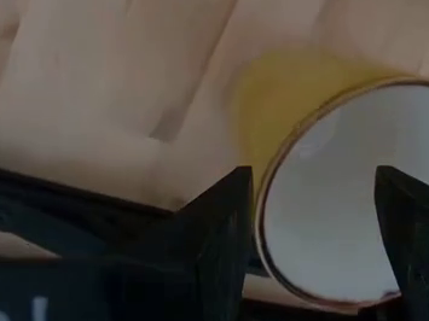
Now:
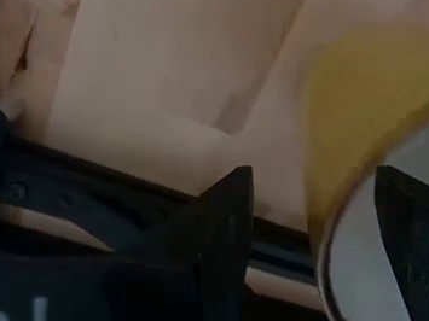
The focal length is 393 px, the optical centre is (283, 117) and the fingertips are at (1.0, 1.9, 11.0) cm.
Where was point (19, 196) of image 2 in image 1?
out of view
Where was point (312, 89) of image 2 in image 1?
[238, 100]
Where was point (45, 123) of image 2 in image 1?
out of view
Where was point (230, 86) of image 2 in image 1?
[165, 100]
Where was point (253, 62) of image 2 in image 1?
[185, 78]
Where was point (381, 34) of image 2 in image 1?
[294, 51]
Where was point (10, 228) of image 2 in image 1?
out of view
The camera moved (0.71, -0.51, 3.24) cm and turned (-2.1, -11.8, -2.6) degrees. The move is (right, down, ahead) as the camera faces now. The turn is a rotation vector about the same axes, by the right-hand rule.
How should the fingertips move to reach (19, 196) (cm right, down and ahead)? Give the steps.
In image 1: out of view, so can't triangulate
Depth ≈ 18.3 cm
Right of the camera = (x - centre x) · depth / focal length = (19 - 283) · 18.3 / 393 = -12.3 cm
Down from the camera = (y - centre y) · depth / focal length = (196 - 117) · 18.3 / 393 = 3.7 cm
From the fingertips = (right, down, depth) - fingertips = (-12.3, 3.7, 18.3) - (1.0, 1.9, 11.0) = (-13.3, 1.8, 7.3) cm
Would the fingertips close on that exact spot? no
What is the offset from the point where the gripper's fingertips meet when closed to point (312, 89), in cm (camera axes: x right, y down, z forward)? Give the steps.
In image 1: (238, 100)
Lens distortion: small
With the camera's turn undone = (238, 100) rotated by (2.1, 11.8, 2.6) degrees = (320, 85)
Parallax in x = 320 - 312 = 8 px, too small to triangulate
Depth ≈ 18.5 cm
Right of the camera = (x - centre x) · depth / focal length = (312 - 283) · 18.5 / 393 = 1.4 cm
Down from the camera = (y - centre y) · depth / focal length = (89 - 117) · 18.5 / 393 = -1.3 cm
From the fingertips = (right, down, depth) - fingertips = (1.4, -1.3, 18.5) - (1.0, 1.9, 11.0) = (0.4, -3.2, 7.5) cm
Would the fingertips close on that exact spot? no
